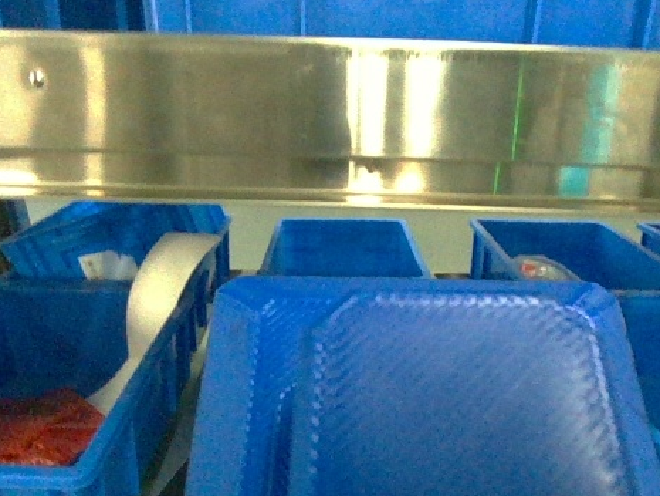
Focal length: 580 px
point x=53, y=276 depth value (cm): 101.2
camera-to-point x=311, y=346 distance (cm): 6.9
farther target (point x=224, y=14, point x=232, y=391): point x=224, y=14
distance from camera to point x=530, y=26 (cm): 33.4
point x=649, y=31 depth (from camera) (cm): 34.0
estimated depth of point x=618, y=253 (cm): 133.3
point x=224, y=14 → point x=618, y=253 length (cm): 124.8
